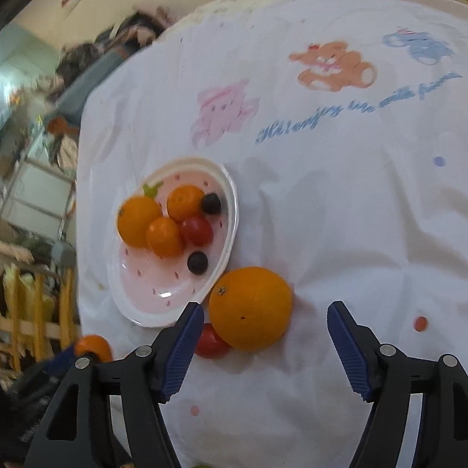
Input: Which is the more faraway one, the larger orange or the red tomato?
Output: the red tomato
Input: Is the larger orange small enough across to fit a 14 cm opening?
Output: yes
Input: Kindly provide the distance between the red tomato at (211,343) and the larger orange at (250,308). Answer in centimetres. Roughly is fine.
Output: 6 cm
